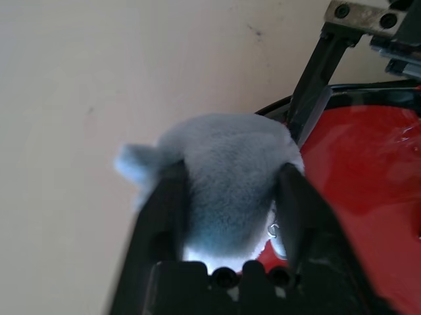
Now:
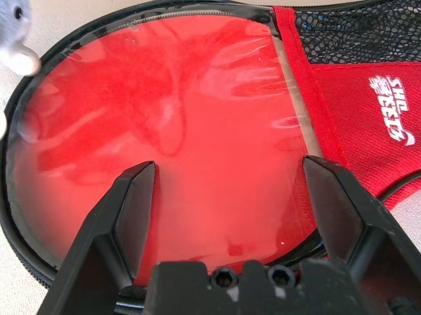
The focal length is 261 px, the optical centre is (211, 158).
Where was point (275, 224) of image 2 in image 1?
out of view
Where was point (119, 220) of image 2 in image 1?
on the gripper
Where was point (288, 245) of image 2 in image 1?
out of view
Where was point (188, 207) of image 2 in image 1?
out of view
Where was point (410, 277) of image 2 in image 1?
on the gripper
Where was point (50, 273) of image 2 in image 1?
out of view
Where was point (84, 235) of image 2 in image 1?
on the gripper
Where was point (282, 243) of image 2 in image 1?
out of view
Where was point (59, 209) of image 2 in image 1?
out of view
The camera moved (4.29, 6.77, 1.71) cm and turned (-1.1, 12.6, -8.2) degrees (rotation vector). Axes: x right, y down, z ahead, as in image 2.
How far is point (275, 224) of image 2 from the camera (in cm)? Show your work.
In image 1: out of view, so can't triangulate
Depth by eye ≈ 12.2 cm
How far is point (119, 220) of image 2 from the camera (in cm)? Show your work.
In image 1: it moves with the camera, so can't triangulate
Depth by eye ≈ 8.2 cm
